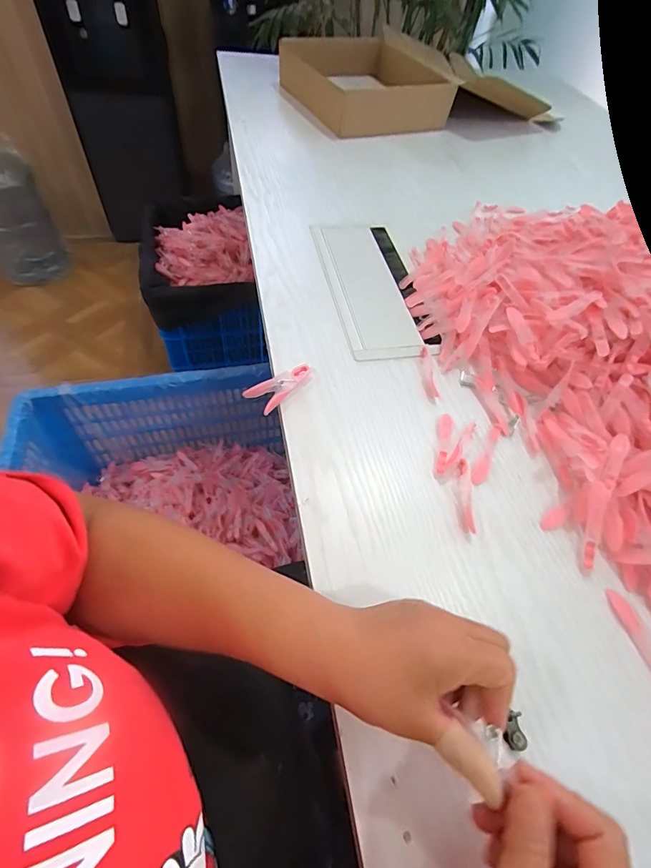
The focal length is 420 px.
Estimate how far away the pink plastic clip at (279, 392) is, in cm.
44.7
